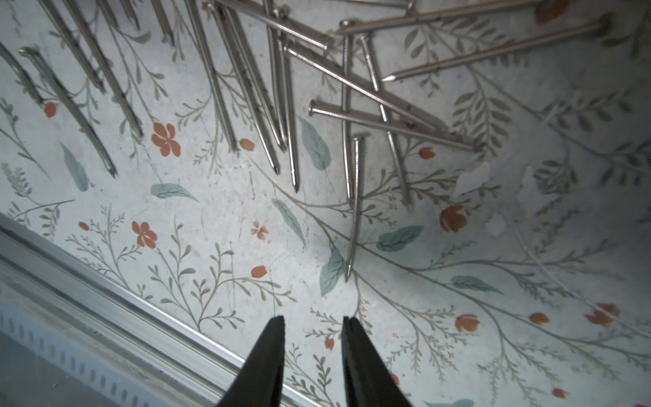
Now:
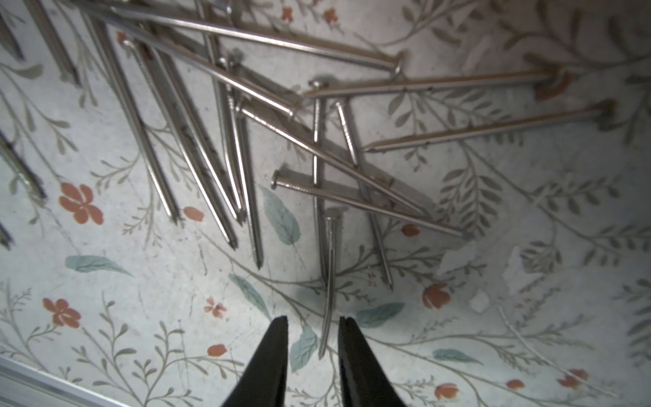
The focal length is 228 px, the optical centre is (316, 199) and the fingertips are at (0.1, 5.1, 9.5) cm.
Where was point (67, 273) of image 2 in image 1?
[151, 199]
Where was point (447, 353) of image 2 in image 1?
[465, 280]
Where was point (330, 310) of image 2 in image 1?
[356, 233]
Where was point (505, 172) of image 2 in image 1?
[512, 92]
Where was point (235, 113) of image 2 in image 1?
[283, 53]
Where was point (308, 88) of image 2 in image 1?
[338, 28]
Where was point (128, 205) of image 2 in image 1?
[199, 139]
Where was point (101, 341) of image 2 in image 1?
[170, 261]
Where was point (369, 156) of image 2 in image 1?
[388, 85]
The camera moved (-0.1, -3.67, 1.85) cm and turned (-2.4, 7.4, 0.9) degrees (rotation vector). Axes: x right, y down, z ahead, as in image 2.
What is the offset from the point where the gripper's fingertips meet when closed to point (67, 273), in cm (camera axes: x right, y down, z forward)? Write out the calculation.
Same point in image 1: (151, 199)
Lens distortion: small
With the camera's turn undone = (151, 199) rotated by (2.4, -7.4, -0.9) degrees = (101, 192)
Shift in y = 192 − 273 = -81 px
Pixels from centre = 192 − 199 = -7 px
Depth = (focal length × move down − pixels from centre × move ahead) ÷ shift = (228 × (-3.67) − (-7) × 1.85) ÷ (-81) = (-836.76 − (-12.95)) ÷ (-81) = -823.81 ÷ (-81) = 10.2 cm
Right of the camera ≈ -11.1 cm
Down from the camera ≈ 3.1 cm
From the fingertips = (right, down, depth) − fingertips = (-11.1, 3.1, 10.2) − (0.1, 5.1, 9.5) = (-11.2, -2.0, 0.7) cm
Is that point where the fingertips would close? no
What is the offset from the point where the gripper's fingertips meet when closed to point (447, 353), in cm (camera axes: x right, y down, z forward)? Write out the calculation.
Same point in image 1: (465, 280)
Lens distortion: small
With the camera's turn undone = (465, 280) rotated by (2.4, -7.4, -0.9) degrees = (426, 262)
Shift in y = 262 − 353 = -91 px
Pixels from centre = 262 − 199 = 63 px
Depth = (focal length × move down − pixels from centre × move ahead) ÷ shift = (228 × (-3.67) − 63 × 1.85) ÷ (-91) = (-836.76 − 116.55) ÷ (-91) = -953.31 ÷ (-91) = 10.5 cm
Right of the camera ≈ 6.0 cm
Down from the camera ≈ 6.6 cm
From the fingertips = (right, down, depth) − fingertips = (6.0, 6.6, 10.5) − (0.1, 5.1, 9.5) = (5.9, 1.5, 1.0) cm
Is that point where the fingertips would close? no
